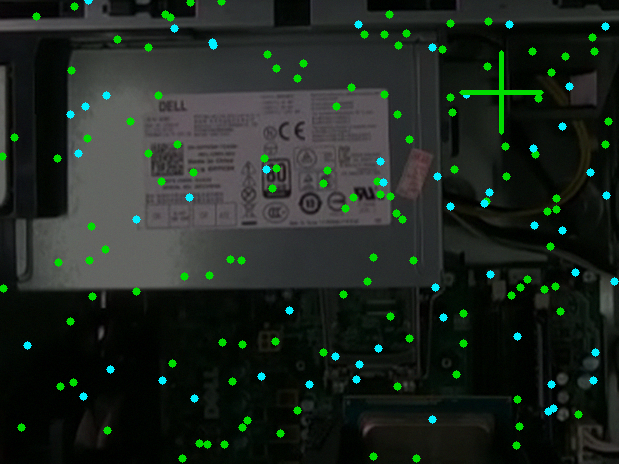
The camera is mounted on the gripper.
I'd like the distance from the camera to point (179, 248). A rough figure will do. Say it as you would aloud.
twenty-two centimetres

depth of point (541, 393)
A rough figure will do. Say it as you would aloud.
thirty-three centimetres

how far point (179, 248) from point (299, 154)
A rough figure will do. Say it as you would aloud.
five centimetres

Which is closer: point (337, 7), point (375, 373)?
point (337, 7)

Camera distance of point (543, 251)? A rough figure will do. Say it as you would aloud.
thirty-four centimetres

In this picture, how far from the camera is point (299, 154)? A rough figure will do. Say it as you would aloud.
twenty-one centimetres

